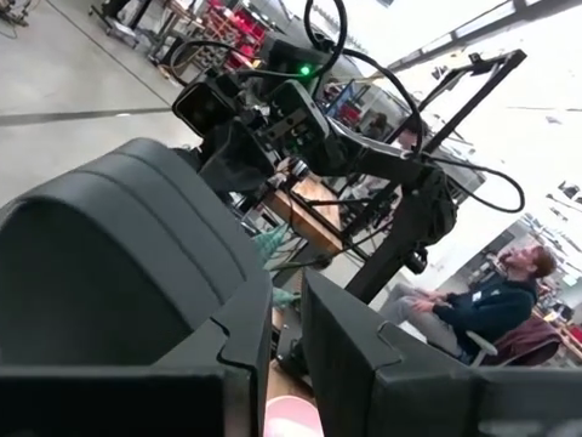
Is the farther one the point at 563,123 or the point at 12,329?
the point at 563,123

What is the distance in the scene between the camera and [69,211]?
0.420 ft

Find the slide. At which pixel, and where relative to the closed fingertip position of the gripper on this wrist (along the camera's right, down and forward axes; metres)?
(98, 279), offset (-0.067, 0.001, 0.020)

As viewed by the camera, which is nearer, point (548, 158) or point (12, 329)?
point (12, 329)

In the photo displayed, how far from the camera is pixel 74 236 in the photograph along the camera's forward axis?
0.128 meters

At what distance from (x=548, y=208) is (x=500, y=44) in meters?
2.093

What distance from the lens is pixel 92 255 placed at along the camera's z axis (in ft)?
0.426

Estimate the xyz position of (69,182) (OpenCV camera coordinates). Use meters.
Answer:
(-0.082, -0.013, 0.140)

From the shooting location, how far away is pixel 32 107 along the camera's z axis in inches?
99.02

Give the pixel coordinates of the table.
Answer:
(318, 219)

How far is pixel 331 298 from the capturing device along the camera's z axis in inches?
3.43

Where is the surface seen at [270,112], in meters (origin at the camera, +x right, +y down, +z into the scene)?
(-0.021, -0.105, 0.391)

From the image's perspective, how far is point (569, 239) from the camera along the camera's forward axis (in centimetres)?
459.9

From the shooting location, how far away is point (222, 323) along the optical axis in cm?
7.2

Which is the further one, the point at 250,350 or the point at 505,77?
the point at 505,77

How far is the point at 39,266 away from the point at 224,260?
7.5 centimetres

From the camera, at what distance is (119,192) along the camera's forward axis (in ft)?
0.485

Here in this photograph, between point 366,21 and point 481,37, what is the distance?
170.1 centimetres

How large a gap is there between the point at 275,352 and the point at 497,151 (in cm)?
511.6
